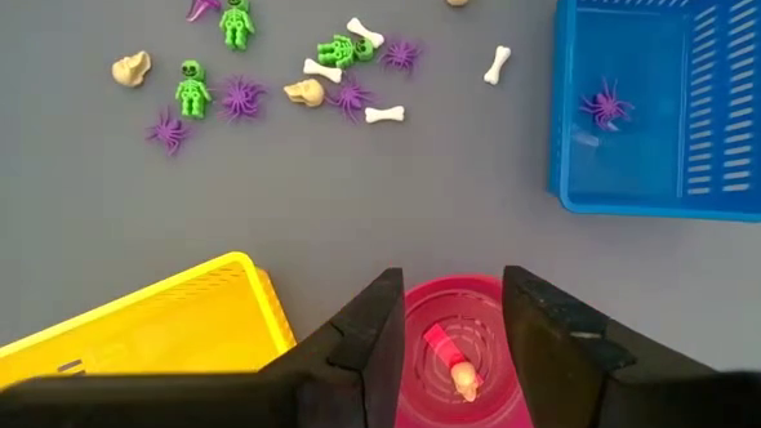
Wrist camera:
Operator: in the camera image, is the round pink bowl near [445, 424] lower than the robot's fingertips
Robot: yes
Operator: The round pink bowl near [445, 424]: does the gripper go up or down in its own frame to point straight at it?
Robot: down
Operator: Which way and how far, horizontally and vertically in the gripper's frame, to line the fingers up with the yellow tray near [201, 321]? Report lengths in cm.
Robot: 14.3 centimetres left / 9.7 centimetres down
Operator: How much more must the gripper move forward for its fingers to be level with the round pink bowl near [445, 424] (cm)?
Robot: 10.6 centimetres
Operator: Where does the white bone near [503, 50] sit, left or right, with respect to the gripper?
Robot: right
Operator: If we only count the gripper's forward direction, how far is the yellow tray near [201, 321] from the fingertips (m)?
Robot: 0.130 metres
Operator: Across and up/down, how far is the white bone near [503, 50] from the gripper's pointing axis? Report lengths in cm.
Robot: 4.8 centimetres right / 6.3 centimetres up
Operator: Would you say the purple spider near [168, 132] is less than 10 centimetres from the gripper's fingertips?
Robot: no
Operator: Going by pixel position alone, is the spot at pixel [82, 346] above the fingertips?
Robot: no
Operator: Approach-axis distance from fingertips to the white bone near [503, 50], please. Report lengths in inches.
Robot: 7.6 inches
